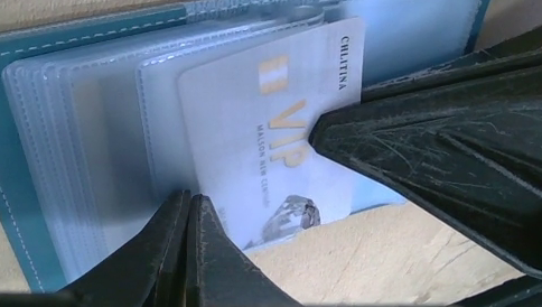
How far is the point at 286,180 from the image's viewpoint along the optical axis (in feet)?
0.536

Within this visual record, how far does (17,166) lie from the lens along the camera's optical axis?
12.2 centimetres

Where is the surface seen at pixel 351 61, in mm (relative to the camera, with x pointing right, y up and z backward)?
(23, 27, -143)

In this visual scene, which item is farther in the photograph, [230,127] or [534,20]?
[534,20]

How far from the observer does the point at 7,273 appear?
5.97 inches

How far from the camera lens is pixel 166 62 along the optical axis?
0.118 meters

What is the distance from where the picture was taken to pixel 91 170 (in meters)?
0.131

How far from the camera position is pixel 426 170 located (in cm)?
15.4

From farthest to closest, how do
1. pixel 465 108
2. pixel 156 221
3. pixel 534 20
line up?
pixel 534 20, pixel 465 108, pixel 156 221

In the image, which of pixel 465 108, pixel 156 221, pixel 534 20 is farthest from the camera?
pixel 534 20

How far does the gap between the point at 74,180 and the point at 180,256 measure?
4.9 centimetres

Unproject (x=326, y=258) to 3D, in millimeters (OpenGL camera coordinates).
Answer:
(25, -49, -236)

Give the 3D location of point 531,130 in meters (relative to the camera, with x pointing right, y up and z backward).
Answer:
(0.071, 0.007, -0.141)

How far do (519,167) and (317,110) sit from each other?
0.060m

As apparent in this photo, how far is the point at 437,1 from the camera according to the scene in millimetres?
153

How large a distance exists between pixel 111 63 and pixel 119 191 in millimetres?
43

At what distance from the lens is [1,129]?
0.114 metres

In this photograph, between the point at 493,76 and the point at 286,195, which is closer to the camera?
the point at 493,76

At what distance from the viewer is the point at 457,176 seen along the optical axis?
153 mm

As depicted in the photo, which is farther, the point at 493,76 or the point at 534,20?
the point at 534,20

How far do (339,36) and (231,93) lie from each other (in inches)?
1.37

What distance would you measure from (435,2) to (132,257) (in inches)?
4.70

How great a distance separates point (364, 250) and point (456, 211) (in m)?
0.095
